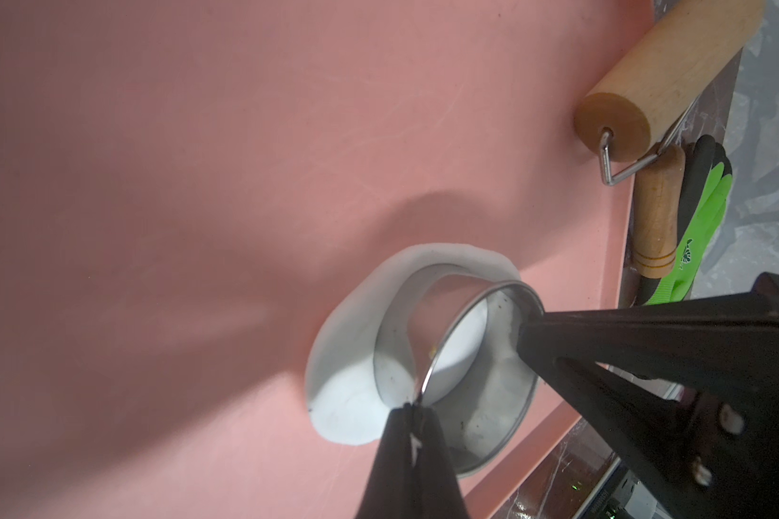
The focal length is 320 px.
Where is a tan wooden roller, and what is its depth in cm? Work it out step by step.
Pixel: (653, 84)
Opposite edges: (643, 37), (700, 92)
Size in the image = sqrt((700 - 643)^2 + (92 - 37)^2) = 79 px
Real size ≈ 3.7 cm
Distance from the camera = focal length * real size / size in the image = 320 * 3.7 / 79 = 15.0 cm
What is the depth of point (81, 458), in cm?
7.6
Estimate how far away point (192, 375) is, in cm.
8.7
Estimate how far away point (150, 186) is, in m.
0.074
